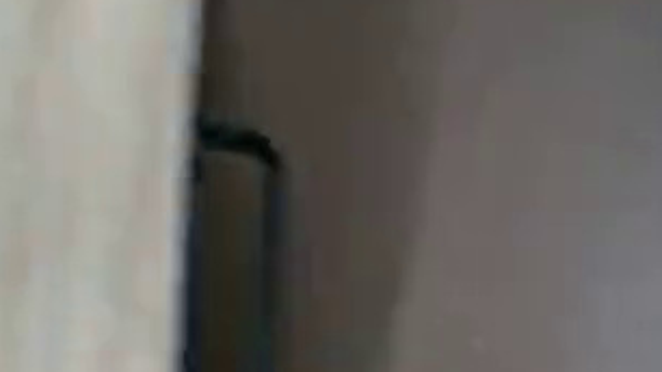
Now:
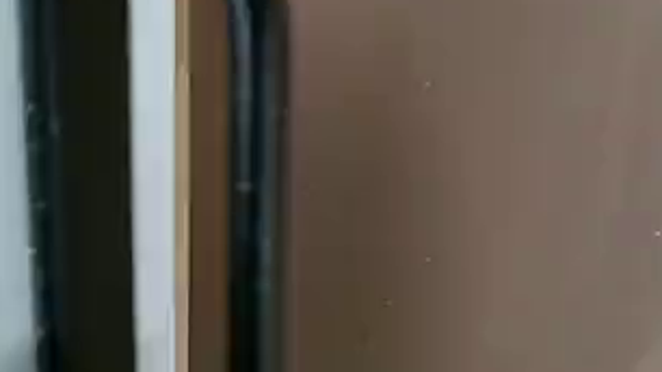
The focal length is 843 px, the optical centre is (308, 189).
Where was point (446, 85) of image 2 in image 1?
[362, 154]
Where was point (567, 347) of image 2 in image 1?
[424, 296]
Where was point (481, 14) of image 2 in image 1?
[383, 116]
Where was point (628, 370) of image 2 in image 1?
[455, 307]
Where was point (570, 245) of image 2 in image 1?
[426, 240]
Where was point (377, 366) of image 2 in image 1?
[317, 315]
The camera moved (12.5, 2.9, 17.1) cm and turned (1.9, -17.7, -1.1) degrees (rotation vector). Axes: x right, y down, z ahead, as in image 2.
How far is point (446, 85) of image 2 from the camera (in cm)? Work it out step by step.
In image 1: (362, 154)
Lens distortion: small
Without the rotation = (362, 154) rotated by (-1.9, 17.7, 1.1) degrees = (638, 184)
Disparity in x = 638 - 446 = 192 px
Pixels from centre = 638 - 308 = 330 px
Depth = (focal length × move right - pixels from centre × move ahead) / disparity = (843 × 12.5 - 330 × 17.1) / 192 = (10537.5 - 5643) / 192 = 4894.5 / 192 = 25.5 cm
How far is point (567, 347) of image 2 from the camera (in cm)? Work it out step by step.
In image 1: (424, 296)
Lens distortion: small
Without the rotation = (424, 296) rotated by (-1.9, 17.7, 1.1) degrees = (709, 342)
Disparity in x = 709 - 567 = 142 px
Pixels from centre = 709 - 308 = 401 px
Depth = (focal length × move right - pixels from centre × move ahead) / disparity = (843 × 12.5 - 401 × 17.1) / 142 = (10537.5 - 6857.1) / 142 = 3680.4 / 142 = 25.9 cm
